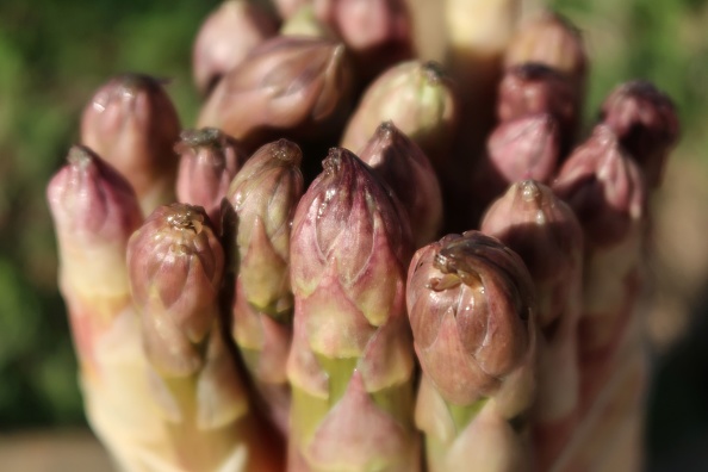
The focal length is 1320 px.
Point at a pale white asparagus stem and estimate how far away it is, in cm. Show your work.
Position in the image: (554, 302)
Opposite edges: (531, 180), (554, 459)
Span in pixels = √((554 − 531)² + (459 − 180)²) = 280 px
Real span ≈ 4.7 cm
Distance from the camera = focal length × real span / span in pixels = 1320 × 4.7 / 280 = 22.2 cm
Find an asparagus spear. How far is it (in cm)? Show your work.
Position in the image: (266, 266)
Opposite edges: (266, 144), (280, 428)
Span in pixels = √((280 − 266)² + (428 − 144)²) = 284 px
Real span ≈ 4.7 cm
Distance from the camera = focal length × real span / span in pixels = 1320 × 4.7 / 284 = 21.8 cm
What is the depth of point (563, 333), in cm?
22.8
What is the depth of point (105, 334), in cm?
23.7
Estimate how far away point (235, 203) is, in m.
0.218
